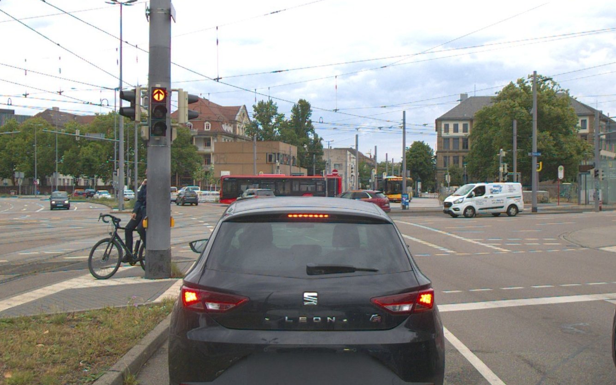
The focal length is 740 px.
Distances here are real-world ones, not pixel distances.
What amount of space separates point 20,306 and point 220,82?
18949mm

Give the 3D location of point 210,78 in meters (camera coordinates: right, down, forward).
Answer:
(-3.60, -3.98, 27.38)

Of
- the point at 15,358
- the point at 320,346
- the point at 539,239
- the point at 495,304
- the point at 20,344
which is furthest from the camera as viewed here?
the point at 539,239

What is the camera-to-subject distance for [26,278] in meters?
13.9

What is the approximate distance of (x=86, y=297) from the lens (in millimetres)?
10672

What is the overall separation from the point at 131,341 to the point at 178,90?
6.71 meters

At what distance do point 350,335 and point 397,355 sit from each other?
0.28 metres

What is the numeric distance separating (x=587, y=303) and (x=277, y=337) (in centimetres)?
799

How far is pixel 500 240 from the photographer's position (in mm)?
24911

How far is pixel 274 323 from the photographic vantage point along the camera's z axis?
418 centimetres

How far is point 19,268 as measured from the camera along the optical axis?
1562 centimetres

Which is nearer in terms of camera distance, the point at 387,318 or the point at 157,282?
the point at 387,318

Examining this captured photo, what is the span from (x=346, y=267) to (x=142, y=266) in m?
9.82

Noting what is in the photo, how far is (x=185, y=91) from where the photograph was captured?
1310 centimetres

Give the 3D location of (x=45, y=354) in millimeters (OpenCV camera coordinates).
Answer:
(-2256, 1326, 6414)

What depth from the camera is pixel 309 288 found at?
4190 mm

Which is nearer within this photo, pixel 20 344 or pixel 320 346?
pixel 320 346

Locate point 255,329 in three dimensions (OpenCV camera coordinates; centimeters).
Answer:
(-29, 73, 420)

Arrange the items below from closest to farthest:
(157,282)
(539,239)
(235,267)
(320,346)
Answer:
(320,346) → (235,267) → (157,282) → (539,239)

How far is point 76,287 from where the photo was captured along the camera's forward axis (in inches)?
470

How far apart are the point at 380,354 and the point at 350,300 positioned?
0.32 metres

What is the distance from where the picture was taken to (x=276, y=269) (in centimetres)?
434

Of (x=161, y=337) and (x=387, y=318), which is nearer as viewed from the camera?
(x=387, y=318)
